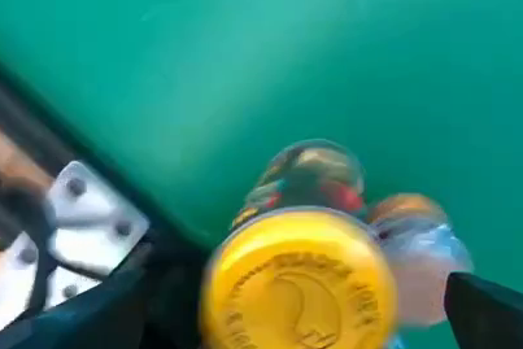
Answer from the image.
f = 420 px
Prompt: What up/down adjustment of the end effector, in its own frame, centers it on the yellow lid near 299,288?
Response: In gripper coordinates, the vertical delta from the gripper's pointing axis to the yellow lid near 299,288 is 0.2 cm up.

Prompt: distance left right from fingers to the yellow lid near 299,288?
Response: Compared with the fingertips, the yellow lid near 299,288 sits off to the side by 0.3 cm right.

